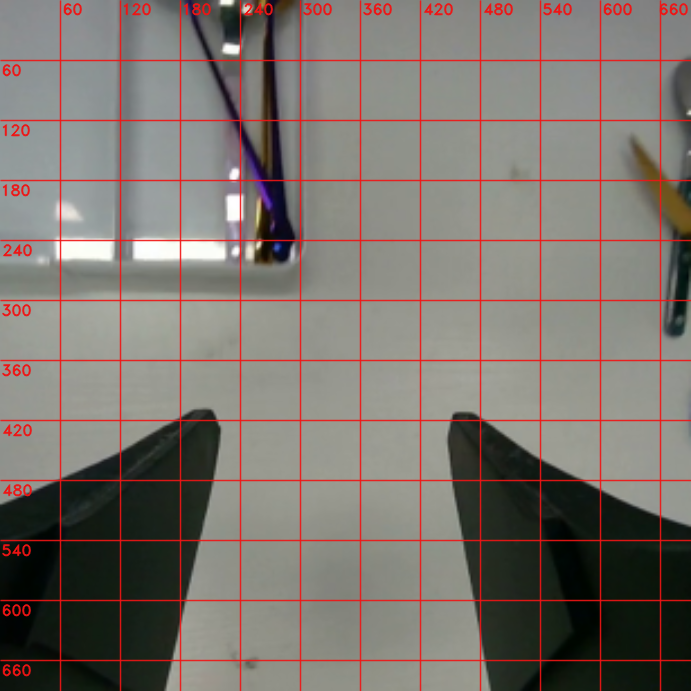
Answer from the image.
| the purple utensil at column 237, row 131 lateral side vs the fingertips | left |
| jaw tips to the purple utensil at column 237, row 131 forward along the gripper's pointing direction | 23.6 cm |
